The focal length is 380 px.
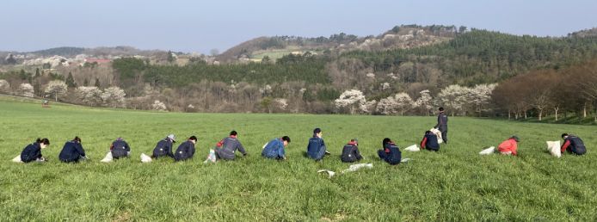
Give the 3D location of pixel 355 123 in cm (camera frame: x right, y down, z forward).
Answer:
(838, 183, 5606)

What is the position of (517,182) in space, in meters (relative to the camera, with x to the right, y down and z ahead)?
(6.36, 2.09, 11.12)

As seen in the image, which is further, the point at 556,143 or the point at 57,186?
the point at 556,143

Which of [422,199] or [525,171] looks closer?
[422,199]

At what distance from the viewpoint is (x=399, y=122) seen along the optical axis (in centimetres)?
6003

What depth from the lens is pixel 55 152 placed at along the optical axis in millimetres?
20219

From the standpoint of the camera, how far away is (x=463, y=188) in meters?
10.5

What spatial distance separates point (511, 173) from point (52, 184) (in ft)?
47.6

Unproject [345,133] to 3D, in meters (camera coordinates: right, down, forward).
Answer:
(4.48, 2.18, 36.56)

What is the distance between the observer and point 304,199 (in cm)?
930

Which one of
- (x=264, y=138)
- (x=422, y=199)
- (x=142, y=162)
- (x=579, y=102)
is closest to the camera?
(x=422, y=199)

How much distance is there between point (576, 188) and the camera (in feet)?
33.8

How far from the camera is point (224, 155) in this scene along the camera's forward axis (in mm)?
16266

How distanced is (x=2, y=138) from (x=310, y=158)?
960 inches

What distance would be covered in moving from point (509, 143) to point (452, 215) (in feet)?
42.1

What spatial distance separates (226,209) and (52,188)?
18.1 feet

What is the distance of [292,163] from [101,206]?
759 cm

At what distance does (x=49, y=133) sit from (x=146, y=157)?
820 inches

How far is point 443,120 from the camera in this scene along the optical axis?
25656 millimetres

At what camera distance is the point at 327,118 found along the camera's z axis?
7444 cm

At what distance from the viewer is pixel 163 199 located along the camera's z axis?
356 inches

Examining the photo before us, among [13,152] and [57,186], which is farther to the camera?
[13,152]

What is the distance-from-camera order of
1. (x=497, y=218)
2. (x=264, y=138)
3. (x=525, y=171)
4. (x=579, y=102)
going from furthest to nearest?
(x=579, y=102) → (x=264, y=138) → (x=525, y=171) → (x=497, y=218)
